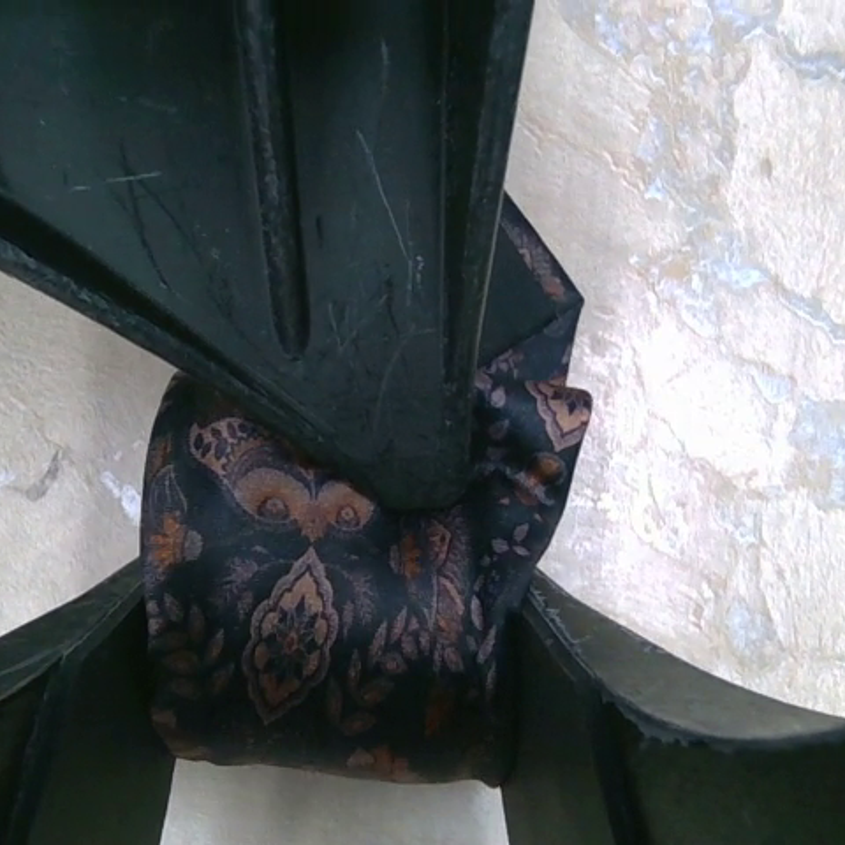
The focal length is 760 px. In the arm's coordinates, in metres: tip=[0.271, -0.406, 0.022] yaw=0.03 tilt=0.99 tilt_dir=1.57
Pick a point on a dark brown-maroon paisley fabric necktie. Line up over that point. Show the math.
Dark brown-maroon paisley fabric necktie: pixel (331, 602)
Spot straight below the gripper: (338, 550)
Error right in the image ≈ 0.000 m
Error up in the image ≈ -0.007 m
Image right, in the arm's axes = (cos(yaw), sin(yaw)) = (cos(0.03), sin(0.03)) = (1.000, 0.030)
Image up, in the arm's axes = (-sin(yaw), cos(yaw)) = (-0.030, 1.000)
Move = error right * image right + error up * image up = 0.000 * (1.000, 0.030) + (-0.007) * (-0.030, 1.000) = (0.000, -0.007) m
Target = tip + move = (0.271, -0.406) + (0.000, -0.007) = (0.271, -0.413) m
Distance to move = sqrt(0.000^2 + (-0.007)^2) = 0.007 m
Lined up already (within 0.02 m)? 0.007 < 0.02, so yes
